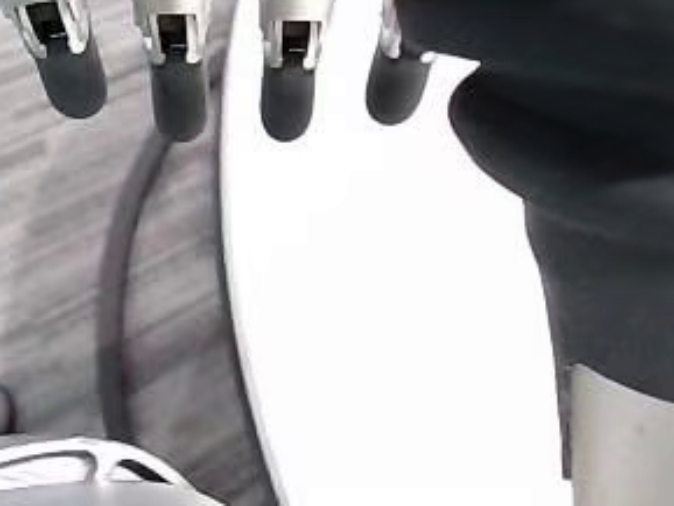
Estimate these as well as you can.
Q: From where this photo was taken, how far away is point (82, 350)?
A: It's roughly 21.9 inches from the lens.
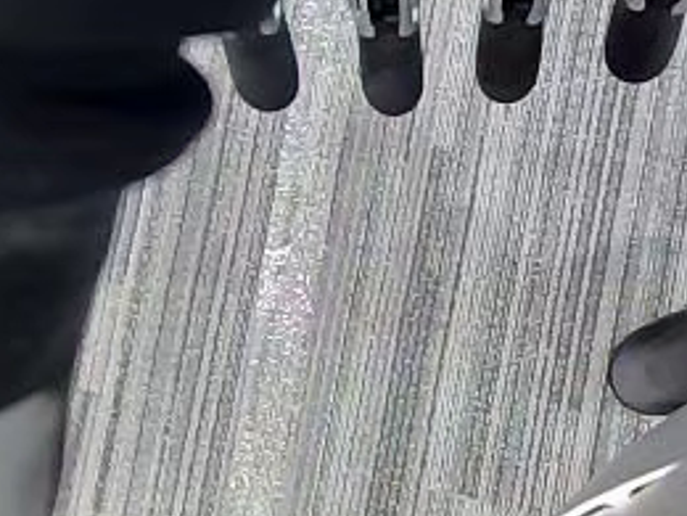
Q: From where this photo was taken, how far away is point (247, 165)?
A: It's roughly 25.8 inches from the lens.
